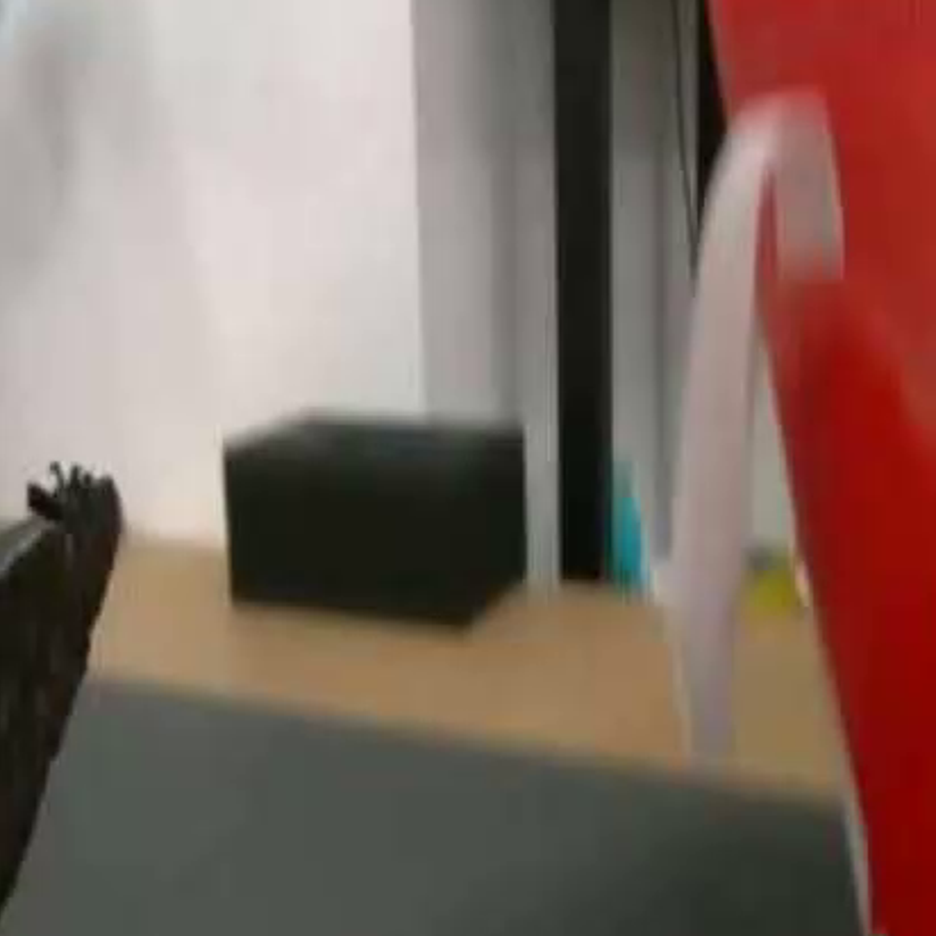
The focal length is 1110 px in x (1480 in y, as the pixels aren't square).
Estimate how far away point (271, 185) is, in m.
0.94
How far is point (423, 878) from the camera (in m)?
0.52
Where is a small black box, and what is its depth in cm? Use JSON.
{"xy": [391, 519], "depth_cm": 79.4}
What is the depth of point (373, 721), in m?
0.66
